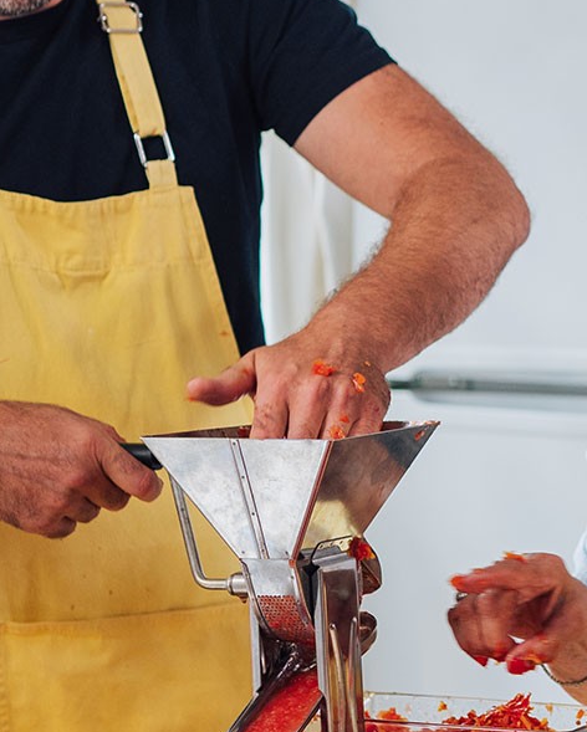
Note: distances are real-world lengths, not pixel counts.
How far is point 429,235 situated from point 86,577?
1.46ft

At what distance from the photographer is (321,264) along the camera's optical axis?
3.22m

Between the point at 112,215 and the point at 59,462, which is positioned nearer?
the point at 59,462

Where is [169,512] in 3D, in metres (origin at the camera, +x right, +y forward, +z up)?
(-0.12, 1.95, -0.14)

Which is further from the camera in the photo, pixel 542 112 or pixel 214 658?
pixel 542 112

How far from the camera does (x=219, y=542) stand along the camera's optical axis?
2.03 m

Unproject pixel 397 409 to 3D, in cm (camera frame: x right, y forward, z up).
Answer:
(16, 323, -7)

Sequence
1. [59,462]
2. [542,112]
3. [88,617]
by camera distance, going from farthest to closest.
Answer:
1. [542,112]
2. [88,617]
3. [59,462]

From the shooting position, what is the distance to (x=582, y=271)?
3.11 meters

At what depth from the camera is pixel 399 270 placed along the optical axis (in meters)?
1.84

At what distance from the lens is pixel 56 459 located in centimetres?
161

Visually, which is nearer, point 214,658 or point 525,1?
point 214,658

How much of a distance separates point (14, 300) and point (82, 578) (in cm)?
27

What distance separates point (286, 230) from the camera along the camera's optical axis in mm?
3192

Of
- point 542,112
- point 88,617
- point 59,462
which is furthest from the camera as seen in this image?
point 542,112

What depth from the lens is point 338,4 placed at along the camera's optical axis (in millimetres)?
2139

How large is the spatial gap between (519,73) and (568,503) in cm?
66

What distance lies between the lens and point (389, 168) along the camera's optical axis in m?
2.04

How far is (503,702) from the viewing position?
1.62 meters

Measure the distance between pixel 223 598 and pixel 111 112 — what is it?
0.48 meters

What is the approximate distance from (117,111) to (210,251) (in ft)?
0.53

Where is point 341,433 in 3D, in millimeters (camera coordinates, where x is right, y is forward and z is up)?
(35, 1527, -50)

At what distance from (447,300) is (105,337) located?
0.35 m
